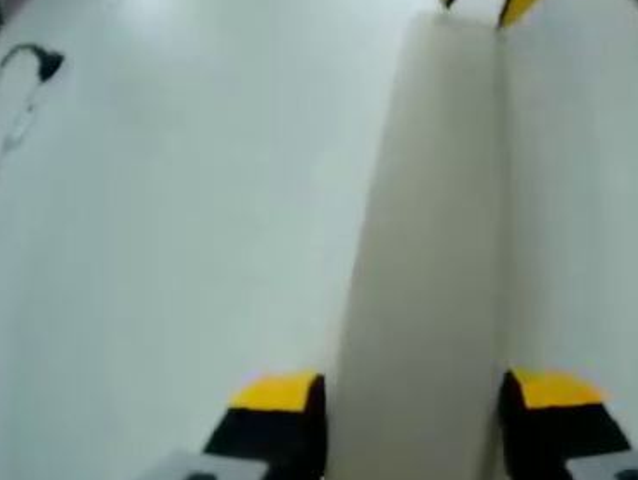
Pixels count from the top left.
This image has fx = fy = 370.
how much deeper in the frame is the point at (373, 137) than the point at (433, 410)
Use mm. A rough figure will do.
77 mm

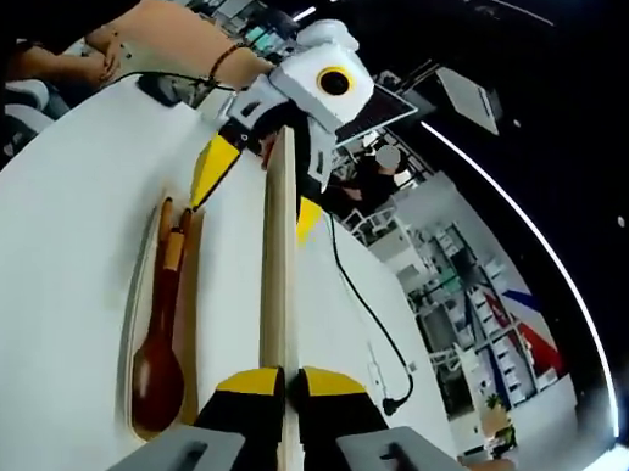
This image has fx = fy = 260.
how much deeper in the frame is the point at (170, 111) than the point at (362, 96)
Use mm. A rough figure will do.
180 mm

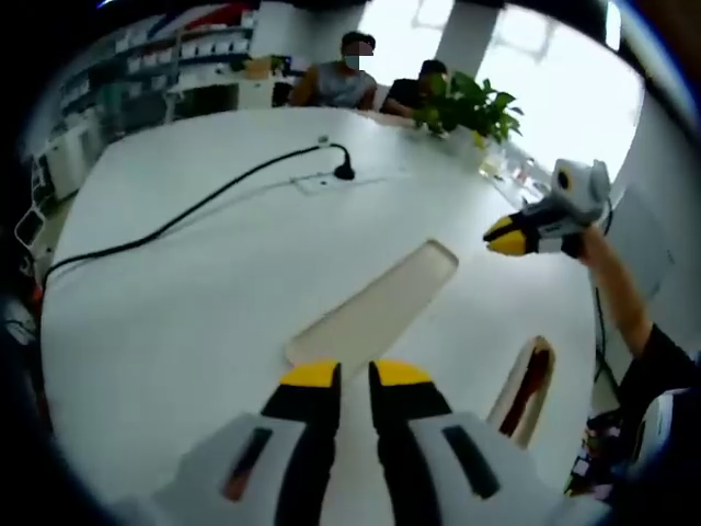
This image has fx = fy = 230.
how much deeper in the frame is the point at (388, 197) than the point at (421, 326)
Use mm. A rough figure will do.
154 mm

